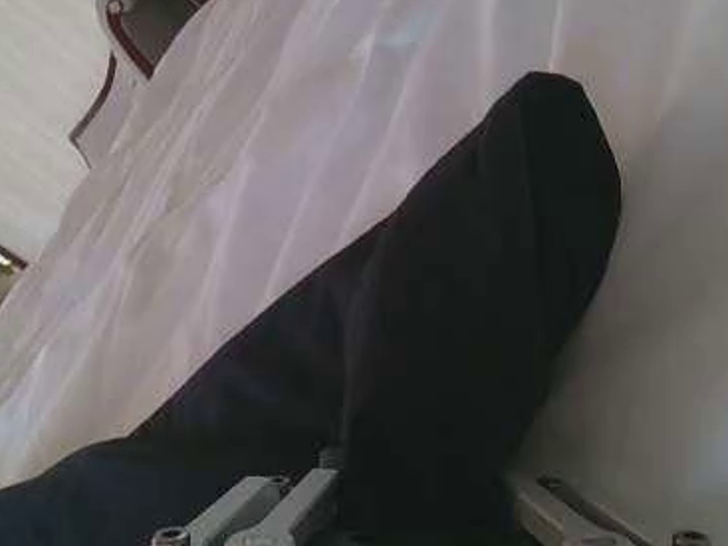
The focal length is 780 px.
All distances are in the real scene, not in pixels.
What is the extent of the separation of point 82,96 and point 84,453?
3949mm

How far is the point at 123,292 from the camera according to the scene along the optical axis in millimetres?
485

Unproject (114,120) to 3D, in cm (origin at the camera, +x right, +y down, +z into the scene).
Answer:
(-122.6, -74.9, 382.4)

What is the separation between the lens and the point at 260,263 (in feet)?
1.21

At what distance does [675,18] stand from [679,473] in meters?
0.14

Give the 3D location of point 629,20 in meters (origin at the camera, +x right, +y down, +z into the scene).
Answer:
(0.086, -0.082, 0.252)

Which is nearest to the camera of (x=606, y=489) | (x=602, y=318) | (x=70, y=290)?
(x=606, y=489)

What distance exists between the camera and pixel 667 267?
0.19 metres

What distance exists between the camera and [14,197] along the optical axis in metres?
4.33

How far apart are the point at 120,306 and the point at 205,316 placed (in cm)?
11.7

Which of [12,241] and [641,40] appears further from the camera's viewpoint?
[12,241]

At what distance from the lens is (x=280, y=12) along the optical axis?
0.73 m

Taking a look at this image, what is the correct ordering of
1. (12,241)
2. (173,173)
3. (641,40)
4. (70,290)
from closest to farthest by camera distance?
(641,40) < (173,173) < (70,290) < (12,241)

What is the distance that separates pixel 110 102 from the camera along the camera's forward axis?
3.83 metres

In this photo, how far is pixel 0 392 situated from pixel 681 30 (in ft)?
1.83

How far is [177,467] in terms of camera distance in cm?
28.9

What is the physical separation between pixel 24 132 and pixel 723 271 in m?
4.39

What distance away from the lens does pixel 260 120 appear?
1.664ft

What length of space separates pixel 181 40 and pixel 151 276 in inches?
46.30

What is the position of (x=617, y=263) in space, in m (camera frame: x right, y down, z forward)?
(0.066, -0.002, 0.201)

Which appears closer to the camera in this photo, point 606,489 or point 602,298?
point 606,489

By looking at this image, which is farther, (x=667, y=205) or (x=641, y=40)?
(x=641, y=40)

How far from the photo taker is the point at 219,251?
415 mm
